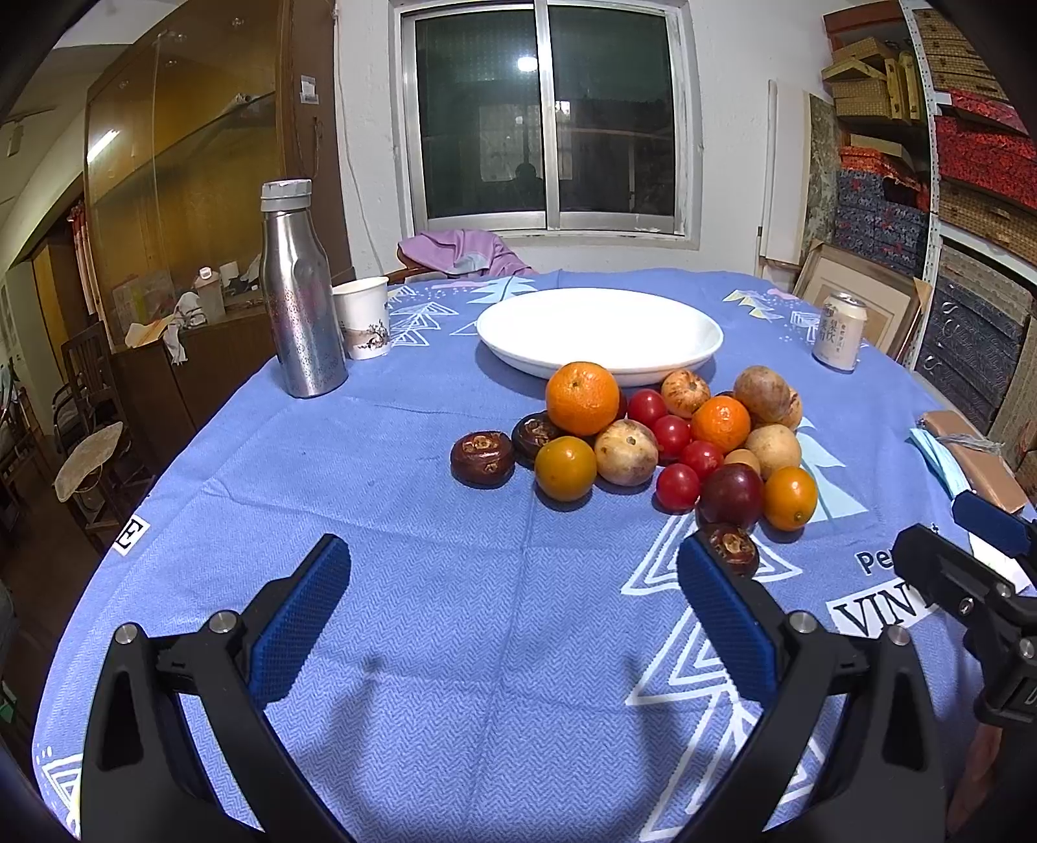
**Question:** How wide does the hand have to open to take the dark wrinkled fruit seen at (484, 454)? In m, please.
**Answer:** 0.040 m

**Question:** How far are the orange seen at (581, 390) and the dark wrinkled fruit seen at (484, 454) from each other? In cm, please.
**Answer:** 7.1 cm

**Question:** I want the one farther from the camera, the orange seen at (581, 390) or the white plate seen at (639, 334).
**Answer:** the white plate

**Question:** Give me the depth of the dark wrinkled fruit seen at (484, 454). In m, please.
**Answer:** 0.247 m

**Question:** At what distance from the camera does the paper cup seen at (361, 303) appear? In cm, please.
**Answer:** 39.4 cm

